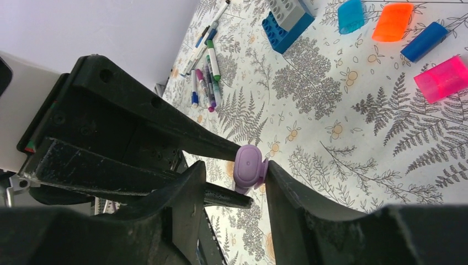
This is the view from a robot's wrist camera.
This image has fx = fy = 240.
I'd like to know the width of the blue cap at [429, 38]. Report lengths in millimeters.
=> Somewhere near 16 millimeters.
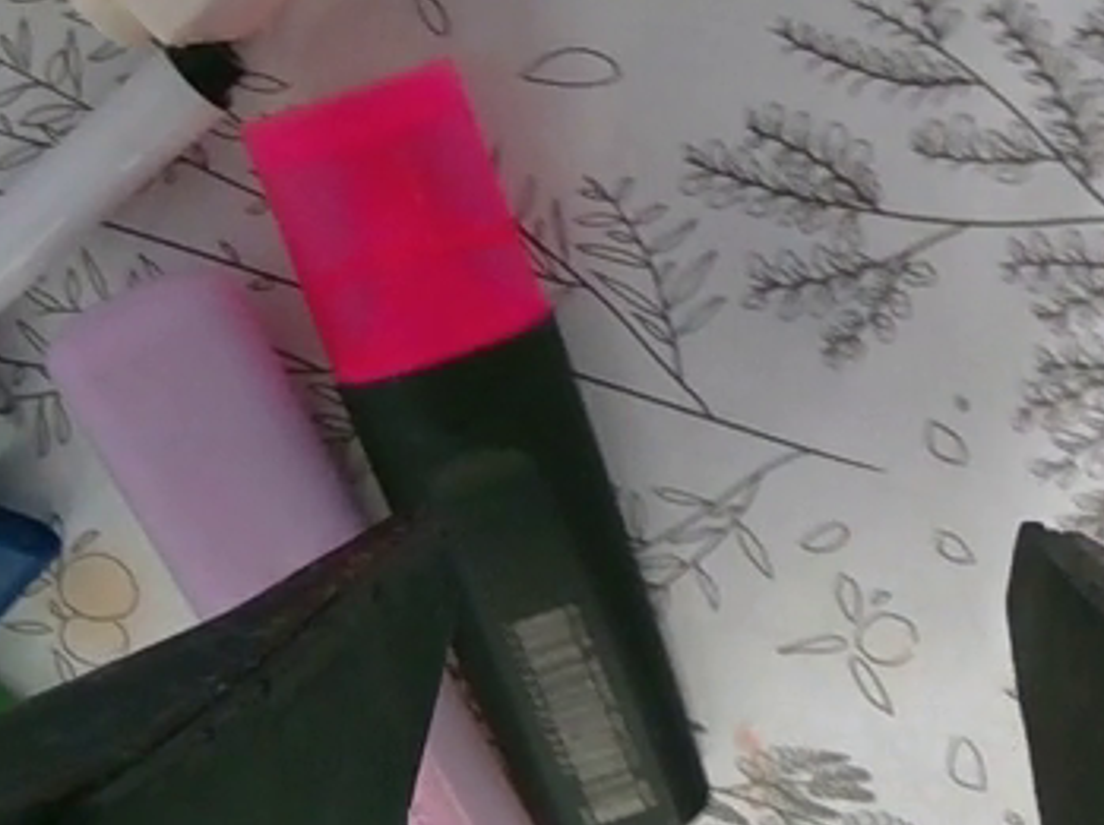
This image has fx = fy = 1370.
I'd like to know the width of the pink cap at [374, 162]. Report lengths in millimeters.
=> Somewhere near 25 millimeters.
